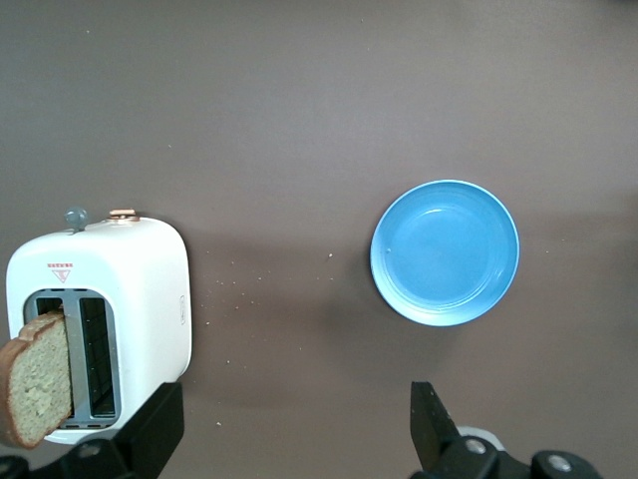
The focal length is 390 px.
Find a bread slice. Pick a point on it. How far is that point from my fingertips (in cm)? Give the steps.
Where the fingertips would meet: at (298, 389), depth ≈ 16.4 cm
Bread slice: at (38, 379), depth ≈ 34.8 cm
Forward = object depth - fingertip depth = 34.8 - 16.4 = 18.4 cm
Right of the fingertips ≈ -24.8 cm
Down from the fingertips ≈ 6.2 cm
Distance = sqrt(forward^2 + right^2 + down^2) = sqrt(18.4^2 + (-24.8)^2 + 6.2^2) = 31.5 cm
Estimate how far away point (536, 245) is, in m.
0.539
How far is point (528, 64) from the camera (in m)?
0.500
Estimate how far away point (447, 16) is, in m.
0.489
